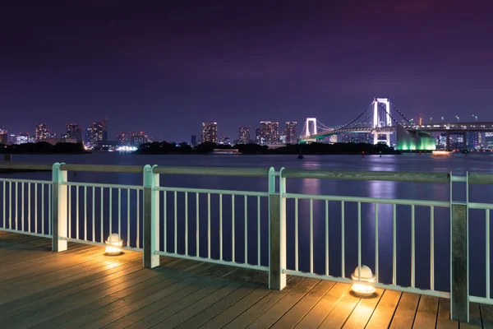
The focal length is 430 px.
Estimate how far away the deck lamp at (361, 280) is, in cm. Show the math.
Opposite edges: (363, 265), (363, 296)
Real size: about 25.6 cm
Size in the image = 296 - 265 = 31 px
Distance = focal length * real size / size in the image = 430 * 25.6 / 31 = 355.1 cm
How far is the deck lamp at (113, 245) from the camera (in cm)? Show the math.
Opposite edges: (114, 233), (114, 255)
Real size: about 25.4 cm
Size in the image = 255 - 233 = 22 px
Distance = focal length * real size / size in the image = 430 * 25.4 / 22 = 496.5 cm
